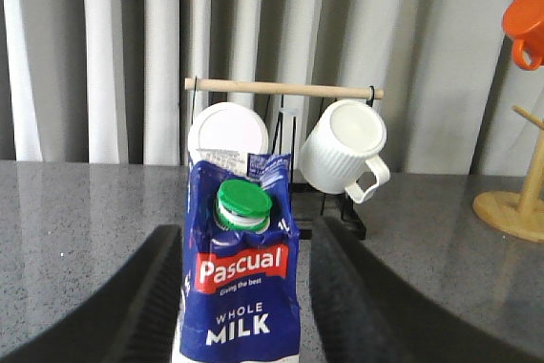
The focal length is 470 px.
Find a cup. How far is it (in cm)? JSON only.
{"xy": [344, 145], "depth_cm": 50.7}
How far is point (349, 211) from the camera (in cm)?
62.8
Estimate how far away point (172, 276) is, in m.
0.10
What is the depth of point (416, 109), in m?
0.79
